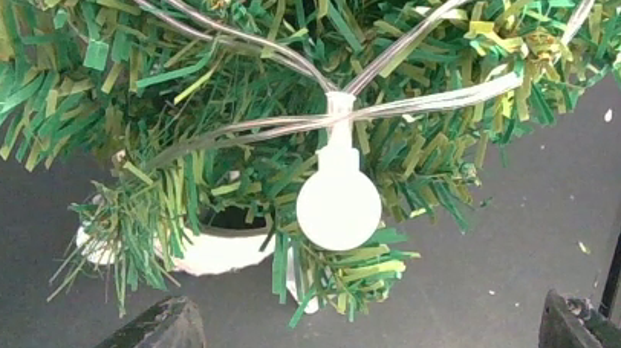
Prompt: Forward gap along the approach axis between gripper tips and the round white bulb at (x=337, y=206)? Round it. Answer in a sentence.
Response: Only counting the approach direction, the round white bulb at (x=337, y=206) is forward of the fingertip plane by 2 cm.

